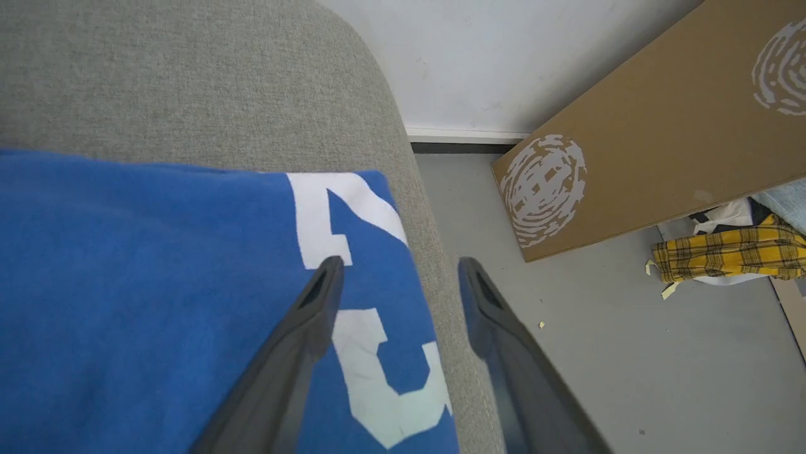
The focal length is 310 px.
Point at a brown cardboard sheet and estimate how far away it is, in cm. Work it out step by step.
Position in the image: (661, 127)
Edges: (639, 52), (688, 213)
Span in the image = sqrt((688 - 639)**2 + (213 - 52)**2) = 168 px
Physical span ~ 23.9 cm
Depth = focal length * physical span / span in the image = 310 * 23.9 / 168 = 44.1 cm
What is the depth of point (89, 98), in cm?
13.0
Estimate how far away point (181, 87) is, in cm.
15.1
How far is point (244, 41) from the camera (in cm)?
18.1
